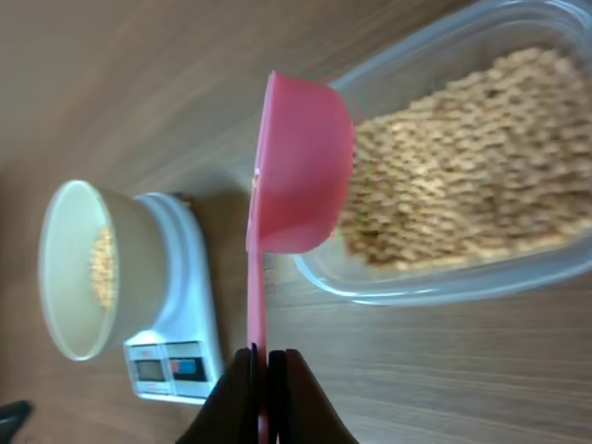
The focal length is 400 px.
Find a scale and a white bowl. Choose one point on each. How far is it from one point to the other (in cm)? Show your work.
Scale: at (170, 352), depth ≈ 40.7 cm
White bowl: at (89, 327), depth ≈ 41.8 cm
Difference across the image ≈ 9.1 cm
Depth difference = 41.8 - 40.7 = 1.1 cm
Total distance = √(difference across the image² + depth difference²) = √(9.1² + 1.1²) = 9.2 cm
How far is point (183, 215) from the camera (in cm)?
39.5
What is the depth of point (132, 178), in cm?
50.9
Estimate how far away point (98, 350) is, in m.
0.337
